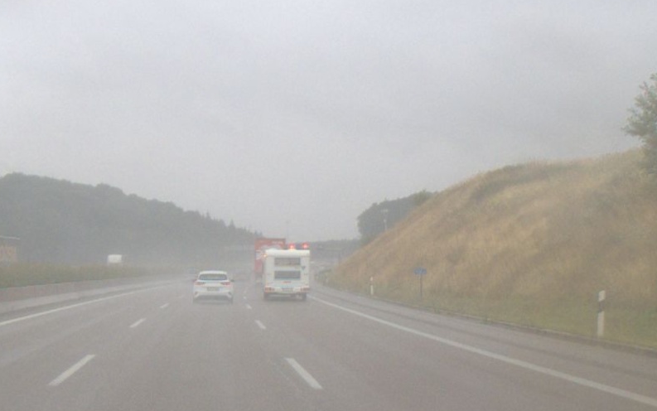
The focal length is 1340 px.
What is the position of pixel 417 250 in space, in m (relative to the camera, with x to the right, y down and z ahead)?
(4.13, 2.03, 62.82)

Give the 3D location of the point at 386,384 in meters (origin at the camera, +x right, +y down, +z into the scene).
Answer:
(0.78, 2.31, 18.12)

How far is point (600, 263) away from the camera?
48.4 meters

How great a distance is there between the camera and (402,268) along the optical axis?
62851 millimetres

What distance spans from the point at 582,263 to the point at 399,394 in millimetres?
33212

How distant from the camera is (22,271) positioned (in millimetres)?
52015

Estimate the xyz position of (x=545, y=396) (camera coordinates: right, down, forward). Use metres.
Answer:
(2.65, 2.23, 16.58)

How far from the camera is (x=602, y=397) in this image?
55.1 ft

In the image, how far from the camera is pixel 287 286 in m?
65.9

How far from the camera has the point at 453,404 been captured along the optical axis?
1577 centimetres

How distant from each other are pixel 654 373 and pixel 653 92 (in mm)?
38347

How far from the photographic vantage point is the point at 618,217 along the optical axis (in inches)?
2143

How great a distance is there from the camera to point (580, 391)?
57.2ft

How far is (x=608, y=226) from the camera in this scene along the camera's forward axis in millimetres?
53505

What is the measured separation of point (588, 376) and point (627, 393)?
264 cm
